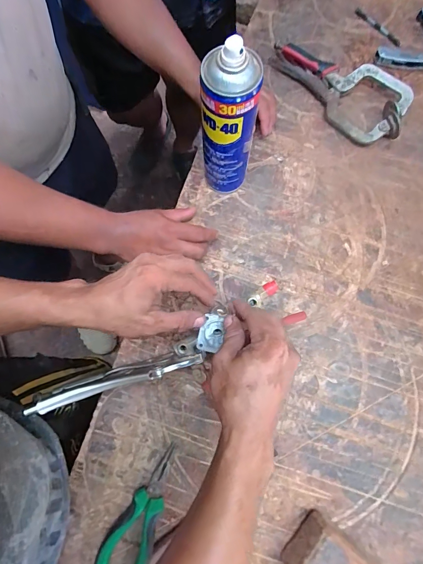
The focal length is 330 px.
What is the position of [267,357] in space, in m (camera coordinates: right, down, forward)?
(0.049, 0.067, 0.290)

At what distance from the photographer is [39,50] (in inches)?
14.64

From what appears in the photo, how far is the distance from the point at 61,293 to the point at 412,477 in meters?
0.480

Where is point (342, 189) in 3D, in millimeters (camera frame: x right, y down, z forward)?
(205, -146, 511)

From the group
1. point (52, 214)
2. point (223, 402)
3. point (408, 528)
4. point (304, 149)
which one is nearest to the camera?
point (223, 402)

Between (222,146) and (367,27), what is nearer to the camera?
(222,146)

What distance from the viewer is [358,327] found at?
0.461 meters

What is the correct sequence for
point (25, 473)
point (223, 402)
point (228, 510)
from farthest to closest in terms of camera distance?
point (25, 473), point (223, 402), point (228, 510)

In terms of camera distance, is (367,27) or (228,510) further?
(367,27)

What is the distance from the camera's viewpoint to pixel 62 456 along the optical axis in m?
0.406

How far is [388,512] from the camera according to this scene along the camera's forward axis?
41.2cm

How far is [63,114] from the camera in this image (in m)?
0.440

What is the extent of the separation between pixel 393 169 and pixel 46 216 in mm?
509

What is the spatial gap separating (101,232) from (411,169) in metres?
0.480

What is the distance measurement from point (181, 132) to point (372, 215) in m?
1.052

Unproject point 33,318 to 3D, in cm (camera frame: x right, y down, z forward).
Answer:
(-17.3, 3.6, 31.6)

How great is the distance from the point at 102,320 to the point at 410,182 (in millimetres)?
501

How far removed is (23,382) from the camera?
0.474 metres

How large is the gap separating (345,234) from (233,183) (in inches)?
7.26

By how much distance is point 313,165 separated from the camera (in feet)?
1.697

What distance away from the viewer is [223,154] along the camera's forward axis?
40.7 cm

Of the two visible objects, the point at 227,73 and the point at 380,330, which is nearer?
the point at 227,73

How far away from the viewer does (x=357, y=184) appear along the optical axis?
51.3 centimetres
